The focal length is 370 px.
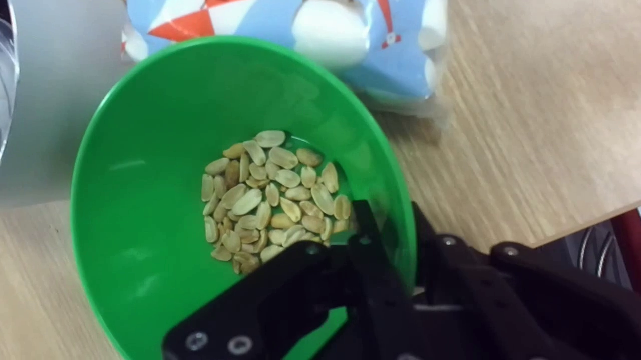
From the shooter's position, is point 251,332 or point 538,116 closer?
point 251,332

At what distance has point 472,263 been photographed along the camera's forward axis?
0.111 m

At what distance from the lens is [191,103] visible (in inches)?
6.93

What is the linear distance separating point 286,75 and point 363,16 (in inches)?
1.41

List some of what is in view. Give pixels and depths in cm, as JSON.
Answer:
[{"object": "bag", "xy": [281, 22], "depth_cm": 14.1}, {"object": "wooden table", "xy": [526, 100], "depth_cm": 16.7}, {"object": "white pot", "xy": [55, 135], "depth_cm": 18.7}, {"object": "green bowl", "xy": [135, 200], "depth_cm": 19.2}]

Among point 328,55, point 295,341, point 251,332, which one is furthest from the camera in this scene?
point 328,55

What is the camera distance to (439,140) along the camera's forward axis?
0.180 metres

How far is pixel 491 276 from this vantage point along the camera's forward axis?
10.0 centimetres

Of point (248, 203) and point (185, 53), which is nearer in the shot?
point (185, 53)

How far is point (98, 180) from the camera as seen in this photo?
176 millimetres

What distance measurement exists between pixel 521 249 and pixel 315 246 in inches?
2.65

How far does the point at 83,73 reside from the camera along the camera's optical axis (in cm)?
18.6

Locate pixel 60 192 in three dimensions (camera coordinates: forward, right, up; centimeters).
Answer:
(22.3, -15.8, -0.7)

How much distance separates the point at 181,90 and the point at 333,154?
0.078 meters

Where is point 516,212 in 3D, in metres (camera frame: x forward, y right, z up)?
(0.173, 0.092, -0.014)

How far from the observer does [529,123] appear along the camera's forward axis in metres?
0.167

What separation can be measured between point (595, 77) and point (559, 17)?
0.030 m

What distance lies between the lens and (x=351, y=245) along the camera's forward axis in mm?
125
